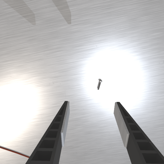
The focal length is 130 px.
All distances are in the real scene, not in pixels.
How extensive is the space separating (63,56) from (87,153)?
0.250m

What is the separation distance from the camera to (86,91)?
248 mm

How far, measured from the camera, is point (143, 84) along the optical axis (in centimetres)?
24.4

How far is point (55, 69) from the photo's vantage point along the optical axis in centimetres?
22.8

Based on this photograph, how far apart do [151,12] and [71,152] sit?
0.334 metres

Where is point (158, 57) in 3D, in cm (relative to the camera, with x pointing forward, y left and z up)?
(22.2, -13.1, 4.2)

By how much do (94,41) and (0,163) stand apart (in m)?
0.379

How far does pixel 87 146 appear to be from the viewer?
1.030 ft

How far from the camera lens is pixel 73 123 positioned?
282 millimetres

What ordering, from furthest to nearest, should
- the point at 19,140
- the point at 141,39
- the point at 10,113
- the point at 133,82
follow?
1. the point at 19,140
2. the point at 10,113
3. the point at 133,82
4. the point at 141,39

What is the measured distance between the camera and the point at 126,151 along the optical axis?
325 millimetres

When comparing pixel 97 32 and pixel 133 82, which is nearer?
pixel 97 32

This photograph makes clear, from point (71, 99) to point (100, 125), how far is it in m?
0.093

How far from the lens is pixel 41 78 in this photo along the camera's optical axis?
234mm

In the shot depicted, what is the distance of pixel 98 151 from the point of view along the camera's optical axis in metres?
0.323

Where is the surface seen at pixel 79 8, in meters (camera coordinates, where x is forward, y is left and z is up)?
(0.188, 0.003, 0.106)

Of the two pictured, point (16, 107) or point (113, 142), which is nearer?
point (16, 107)
